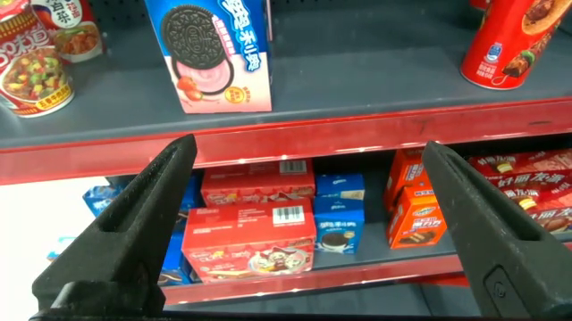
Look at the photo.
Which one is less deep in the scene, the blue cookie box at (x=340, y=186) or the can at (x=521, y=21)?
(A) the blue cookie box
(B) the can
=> B
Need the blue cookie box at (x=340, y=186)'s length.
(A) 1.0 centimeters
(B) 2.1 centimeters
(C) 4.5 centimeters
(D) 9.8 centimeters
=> D
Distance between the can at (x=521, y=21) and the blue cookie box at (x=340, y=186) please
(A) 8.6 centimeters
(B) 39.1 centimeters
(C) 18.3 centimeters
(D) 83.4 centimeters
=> B
